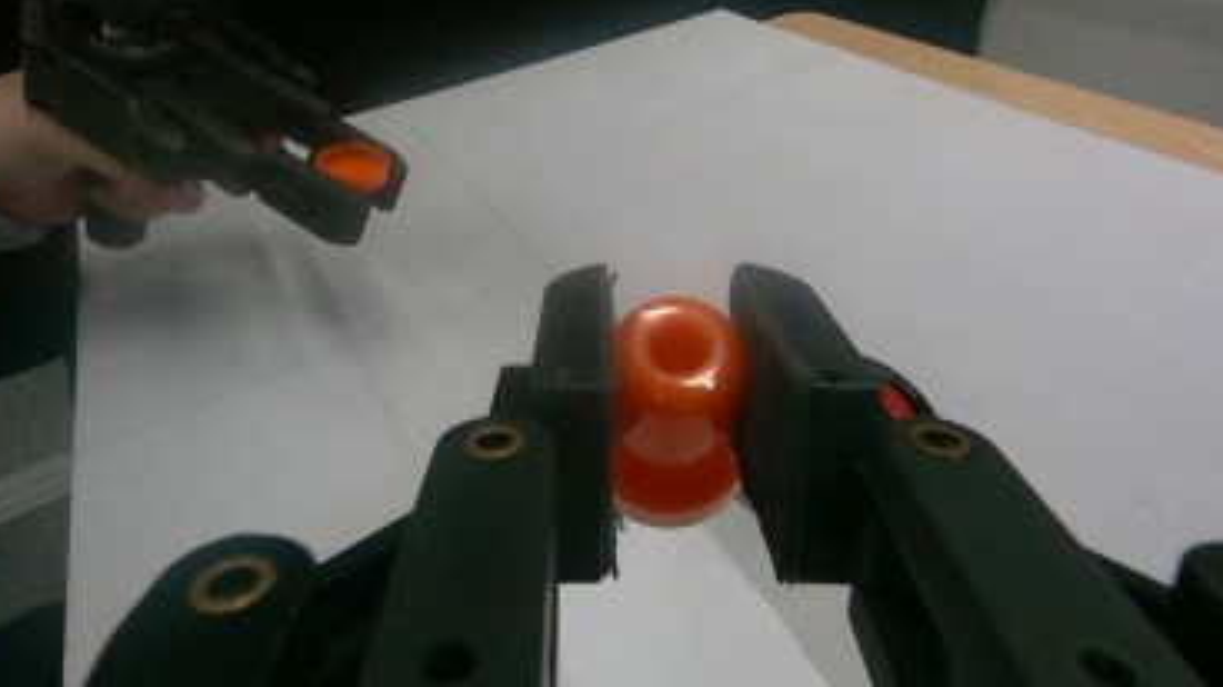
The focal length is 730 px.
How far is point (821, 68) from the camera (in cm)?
49.6
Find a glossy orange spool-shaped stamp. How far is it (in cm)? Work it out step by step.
Location: (681, 351)
Endpoints: (677, 525), (682, 299)
Apparent span = √((682 - 677)² + (525 - 299)²) = 226 px
Physical span ≈ 2.9 cm
Distance = focal length × physical span / apparent span = 730 × 2.9 / 226 = 9.4 cm
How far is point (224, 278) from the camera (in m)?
0.353
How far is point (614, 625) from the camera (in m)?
0.198
